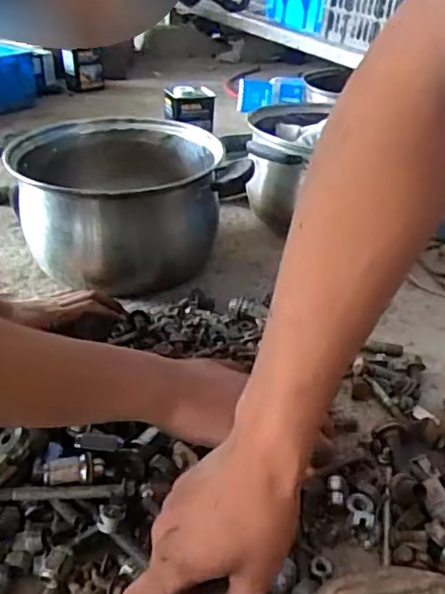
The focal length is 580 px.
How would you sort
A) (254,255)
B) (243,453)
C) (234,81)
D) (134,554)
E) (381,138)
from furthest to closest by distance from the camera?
(234,81)
(254,255)
(134,554)
(243,453)
(381,138)

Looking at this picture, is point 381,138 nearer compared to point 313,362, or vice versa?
point 381,138

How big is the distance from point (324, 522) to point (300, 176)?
509mm

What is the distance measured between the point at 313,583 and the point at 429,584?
8.5 cm

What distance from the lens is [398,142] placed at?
26.6 cm

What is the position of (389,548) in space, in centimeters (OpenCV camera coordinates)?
(13.1, 19.8, 44.4)

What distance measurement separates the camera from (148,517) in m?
0.446

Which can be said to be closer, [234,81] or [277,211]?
[277,211]

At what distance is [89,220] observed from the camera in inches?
26.89

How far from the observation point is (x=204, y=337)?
0.666m

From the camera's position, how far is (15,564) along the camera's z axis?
1.386 ft

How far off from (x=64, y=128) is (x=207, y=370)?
1.730 feet

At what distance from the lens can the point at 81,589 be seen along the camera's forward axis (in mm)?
411

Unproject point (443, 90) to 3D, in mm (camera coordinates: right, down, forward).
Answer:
(94, -88, 244)

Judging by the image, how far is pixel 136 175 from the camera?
36.02 inches

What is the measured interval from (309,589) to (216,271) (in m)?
0.490

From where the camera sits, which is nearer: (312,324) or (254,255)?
(312,324)

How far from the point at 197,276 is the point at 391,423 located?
34.8 cm

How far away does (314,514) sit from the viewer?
18.66 inches

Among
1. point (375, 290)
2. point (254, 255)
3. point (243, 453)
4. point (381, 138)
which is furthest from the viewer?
point (254, 255)

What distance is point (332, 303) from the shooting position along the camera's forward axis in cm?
29.5

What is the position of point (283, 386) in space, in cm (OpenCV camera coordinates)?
(3.3, 4.9, 31.3)

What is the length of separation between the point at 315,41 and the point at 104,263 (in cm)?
110.5
